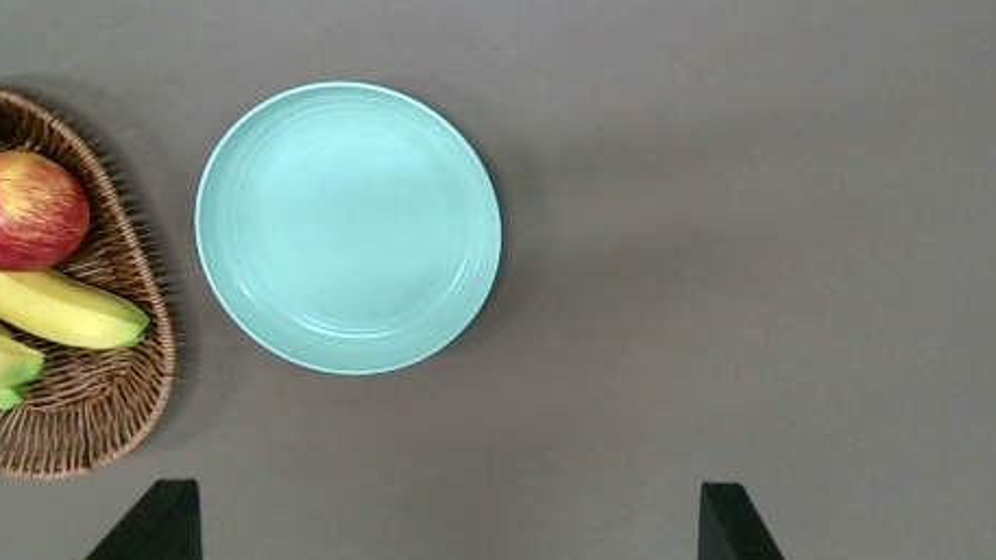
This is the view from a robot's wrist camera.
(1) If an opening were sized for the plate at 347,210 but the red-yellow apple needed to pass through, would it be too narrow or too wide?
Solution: Too wide.
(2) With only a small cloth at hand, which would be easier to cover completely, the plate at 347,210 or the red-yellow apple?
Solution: The red-yellow apple.
